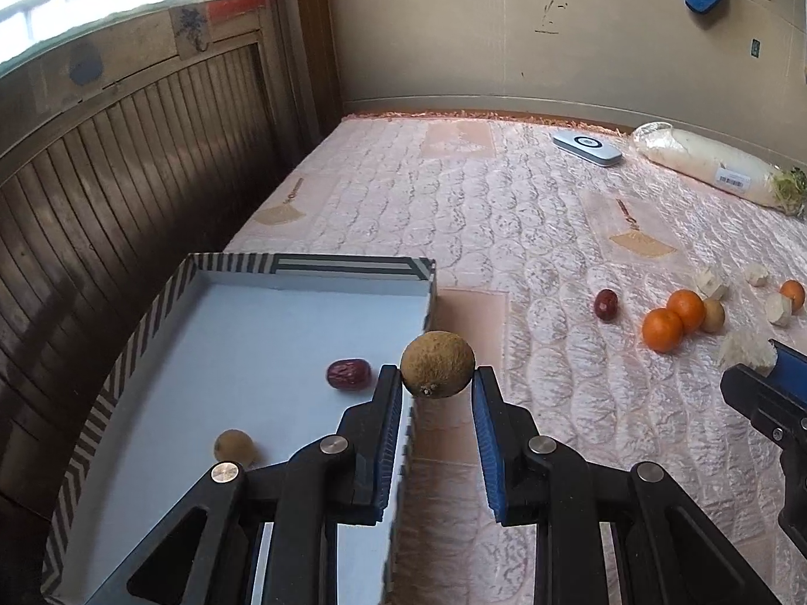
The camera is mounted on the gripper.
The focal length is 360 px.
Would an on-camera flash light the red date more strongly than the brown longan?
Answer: no
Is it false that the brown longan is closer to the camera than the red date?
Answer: no
